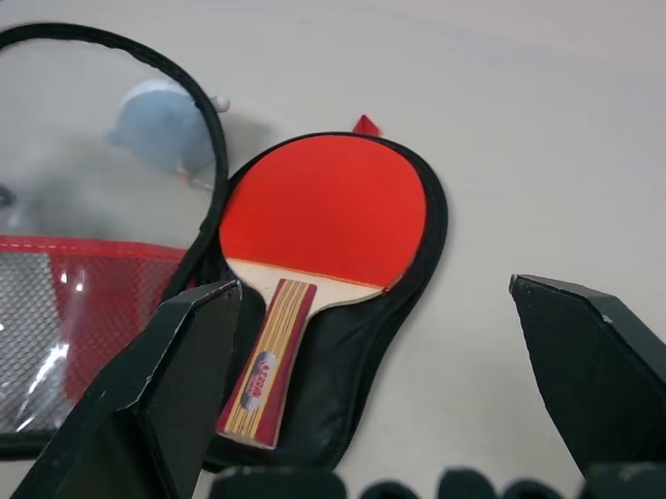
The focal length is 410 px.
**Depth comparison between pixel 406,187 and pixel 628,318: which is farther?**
pixel 406,187

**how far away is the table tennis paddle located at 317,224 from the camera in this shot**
0.292 meters

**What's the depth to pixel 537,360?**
0.090 meters

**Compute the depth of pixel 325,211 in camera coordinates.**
0.298 meters

